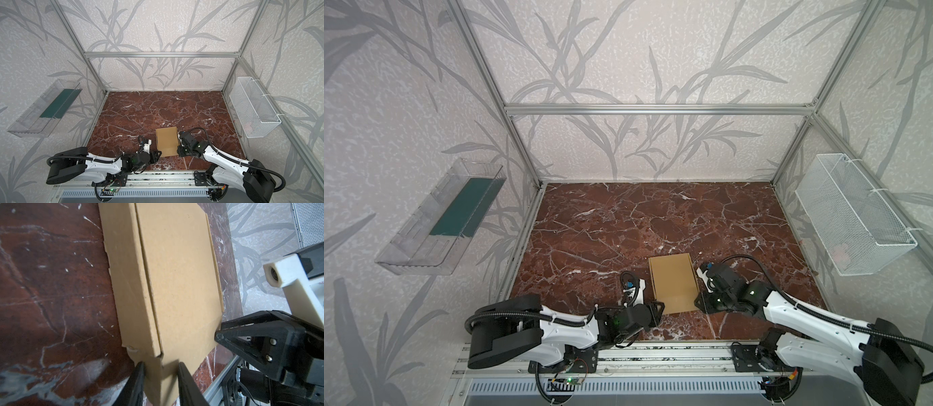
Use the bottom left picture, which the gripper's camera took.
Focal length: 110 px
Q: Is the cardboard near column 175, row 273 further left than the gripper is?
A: Nope.
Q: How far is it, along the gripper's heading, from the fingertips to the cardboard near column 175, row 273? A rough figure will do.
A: Around 5 centimeters.
